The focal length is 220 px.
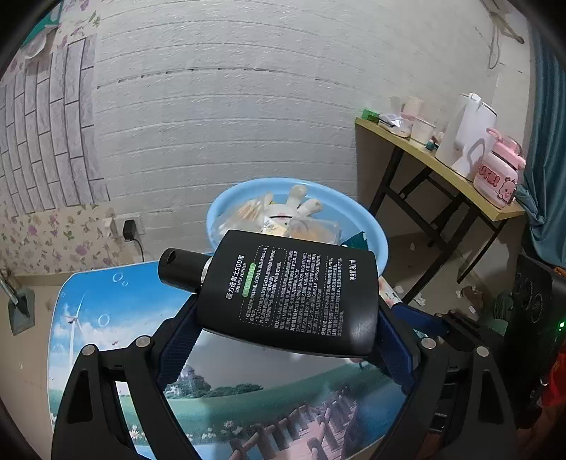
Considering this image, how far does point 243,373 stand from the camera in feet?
0.691

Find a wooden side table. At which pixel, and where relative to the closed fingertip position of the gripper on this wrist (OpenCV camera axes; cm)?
[442,166], offset (39.0, -20.5, 27.8)

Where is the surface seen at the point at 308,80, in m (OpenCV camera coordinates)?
(0.076, -0.484, 0.547)

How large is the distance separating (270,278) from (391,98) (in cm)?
74.4

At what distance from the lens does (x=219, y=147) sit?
619mm

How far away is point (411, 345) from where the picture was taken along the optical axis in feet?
0.214

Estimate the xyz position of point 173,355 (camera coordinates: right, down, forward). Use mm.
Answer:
(-45, 48, 70)

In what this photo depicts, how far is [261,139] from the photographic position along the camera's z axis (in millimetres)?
647

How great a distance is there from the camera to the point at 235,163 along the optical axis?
0.675 m

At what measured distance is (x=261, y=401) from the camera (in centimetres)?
18.8

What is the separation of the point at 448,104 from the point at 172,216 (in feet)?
4.527

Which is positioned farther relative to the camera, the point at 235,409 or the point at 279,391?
the point at 279,391

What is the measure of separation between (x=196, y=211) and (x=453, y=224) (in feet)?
5.706

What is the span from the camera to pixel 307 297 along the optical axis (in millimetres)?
94

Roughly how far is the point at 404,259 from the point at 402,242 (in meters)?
0.164

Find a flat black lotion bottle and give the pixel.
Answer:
(294,290)

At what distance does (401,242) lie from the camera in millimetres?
1378

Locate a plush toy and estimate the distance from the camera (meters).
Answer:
[294,209], 0.294 meters

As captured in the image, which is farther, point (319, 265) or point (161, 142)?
point (161, 142)

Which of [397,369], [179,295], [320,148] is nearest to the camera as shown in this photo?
[397,369]

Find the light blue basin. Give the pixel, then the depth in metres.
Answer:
(375, 234), 0.310 metres
